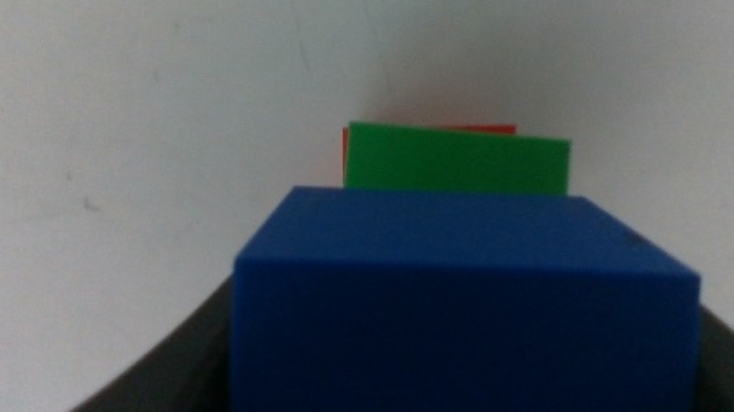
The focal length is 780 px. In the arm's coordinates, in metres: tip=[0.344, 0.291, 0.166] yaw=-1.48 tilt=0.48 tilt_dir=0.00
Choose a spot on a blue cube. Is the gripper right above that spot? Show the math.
Blue cube: pixel (464, 322)
Where the gripper would land: (431, 344)
Error right in the picture ≈ 0.002 m
Error up in the picture ≈ 0.006 m
Picture right, in the arm's axes = (cos(yaw), sin(yaw)) = (cos(-1.48), sin(-1.48)) = (0.091, -0.996)
Picture up, in the arm's axes = (-sin(yaw), cos(yaw)) = (0.996, 0.091)
Move = error right × picture right + error up × picture up = 0.002 × (0.091, -0.996) + 0.006 × (0.996, 0.091) = (0.006, -0.001) m
Goal = tip + move = (0.344, 0.291) + (0.006, -0.001) = (0.350, 0.290) m
Length of the move = √(0.006² + (-0.001)²) = 0.006 m
Lined up (within 0.02 m)? 0.006 < 0.02, so yes
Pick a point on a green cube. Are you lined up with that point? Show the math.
Green cube: pixel (456, 158)
Where the gripper would land: (431, 344)
Error right in the picture ≈ 0.011 m
Error up in the picture ≈ 0.034 m
Picture right, in the arm's axes = (cos(yaw), sin(yaw)) = (cos(-1.48), sin(-1.48)) = (0.091, -0.996)
Picture up, in the arm's axes = (-sin(yaw), cos(yaw)) = (0.996, 0.091)
Move = error right × picture right + error up × picture up = 0.011 × (0.091, -0.996) + 0.034 × (0.996, 0.091) = (0.035, -0.008) m
Goal = tip + move = (0.344, 0.291) + (0.035, -0.008) = (0.379, 0.283) m
Length of the move = √(0.035² + (-0.008)²) = 0.036 m
Lined up (within 0.02 m)? 0.036 ≥ 0.02, so no
